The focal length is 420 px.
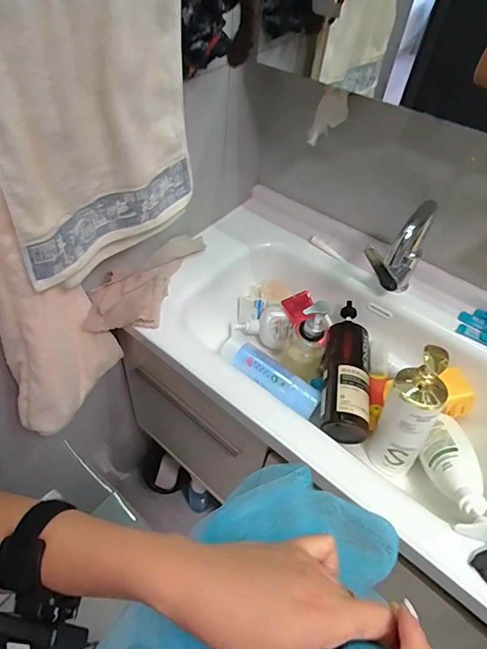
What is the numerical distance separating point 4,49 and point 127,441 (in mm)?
1211

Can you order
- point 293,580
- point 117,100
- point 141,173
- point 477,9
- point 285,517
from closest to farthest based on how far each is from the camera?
point 293,580, point 285,517, point 117,100, point 141,173, point 477,9

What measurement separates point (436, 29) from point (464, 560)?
2076 millimetres

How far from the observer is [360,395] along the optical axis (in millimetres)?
735

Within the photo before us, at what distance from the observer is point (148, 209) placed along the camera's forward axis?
63.4 centimetres

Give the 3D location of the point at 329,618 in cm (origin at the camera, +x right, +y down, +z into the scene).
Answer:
(4.7, 16.4, 25.4)

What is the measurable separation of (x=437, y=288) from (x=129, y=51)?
2.298 ft

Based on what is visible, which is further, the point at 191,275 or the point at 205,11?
the point at 191,275

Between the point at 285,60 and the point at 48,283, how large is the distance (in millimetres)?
652

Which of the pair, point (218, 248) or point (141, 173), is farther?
point (218, 248)

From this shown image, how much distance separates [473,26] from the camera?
1717 mm

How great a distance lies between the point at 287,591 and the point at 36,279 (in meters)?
0.460

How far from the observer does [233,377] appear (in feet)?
2.646

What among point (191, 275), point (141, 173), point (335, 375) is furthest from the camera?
point (191, 275)

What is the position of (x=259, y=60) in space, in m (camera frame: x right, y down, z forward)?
(0.029, -0.501, 0.748)

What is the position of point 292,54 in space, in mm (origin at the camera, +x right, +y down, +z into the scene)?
(98, -556, 817)

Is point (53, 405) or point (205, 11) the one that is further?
point (53, 405)

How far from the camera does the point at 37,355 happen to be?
603mm

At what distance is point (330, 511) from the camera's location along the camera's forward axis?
35.7cm

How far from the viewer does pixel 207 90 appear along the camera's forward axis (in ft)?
2.281

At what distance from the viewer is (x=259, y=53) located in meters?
0.740

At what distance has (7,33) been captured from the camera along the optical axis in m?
0.359

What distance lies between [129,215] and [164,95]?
0.179 metres
